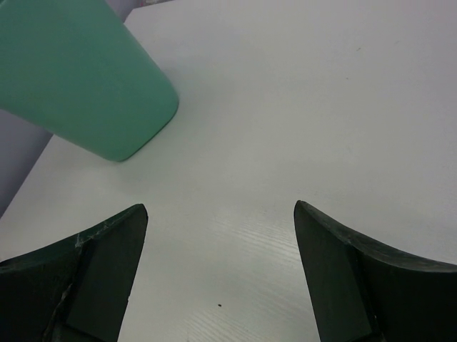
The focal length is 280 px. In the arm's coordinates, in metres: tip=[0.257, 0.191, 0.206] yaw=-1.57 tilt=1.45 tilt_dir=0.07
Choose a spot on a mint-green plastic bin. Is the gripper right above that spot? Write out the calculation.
Mint-green plastic bin: at (78, 78)
Spot straight below the gripper: (306, 276)
Error right in the image: about -0.223 m
Error up in the image: about 0.240 m
Image right, in the arm's axes = (cos(yaw), sin(yaw)) = (cos(-1.57), sin(-1.57)) = (0.001, -1.000)
Image up, in the arm's axes = (-sin(yaw), cos(yaw)) = (1.000, 0.001)
Move = error right * image right + error up * image up = -0.223 * (0.001, -1.000) + 0.240 * (1.000, 0.001) = (0.240, 0.223) m
New position = tip + move = (0.257, 0.191) + (0.240, 0.223) = (0.497, 0.414) m
Distance to move = sqrt(0.240^2 + 0.223^2) = 0.328 m
Lined up (within 0.02 m)? 0.328 >= 0.02, so no
